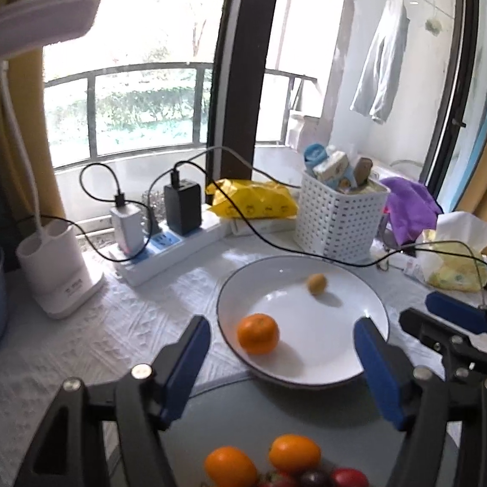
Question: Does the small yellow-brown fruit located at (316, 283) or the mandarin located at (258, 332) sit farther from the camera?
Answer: the small yellow-brown fruit

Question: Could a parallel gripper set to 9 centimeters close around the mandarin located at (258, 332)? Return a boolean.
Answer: true

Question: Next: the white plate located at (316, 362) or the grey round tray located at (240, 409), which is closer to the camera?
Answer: the grey round tray

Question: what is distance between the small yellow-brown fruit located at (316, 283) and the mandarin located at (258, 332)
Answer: 11.2 centimeters

